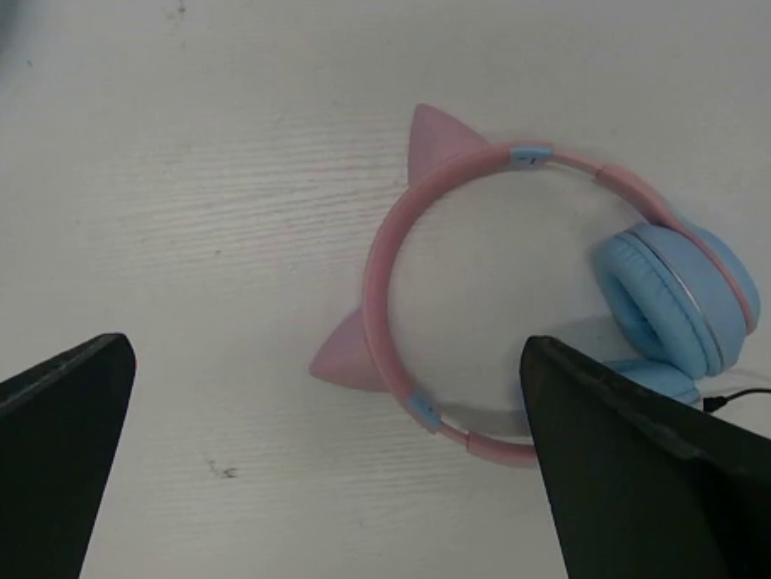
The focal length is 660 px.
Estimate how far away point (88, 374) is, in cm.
12.7
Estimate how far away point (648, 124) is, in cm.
38.9
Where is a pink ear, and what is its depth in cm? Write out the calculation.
Position in the image: (342, 363)
Edge pixels: (309, 371), (367, 352)
Size in the image = √((367 - 309)² + (371 - 352)²) = 61 px
Actual size ≈ 3.6 cm
Depth = focal length · actual size / size in the image = 660 · 3.6 / 61 = 39.0 cm
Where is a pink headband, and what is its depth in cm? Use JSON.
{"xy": [450, 154], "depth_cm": 39.0}
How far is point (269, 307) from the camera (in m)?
0.39
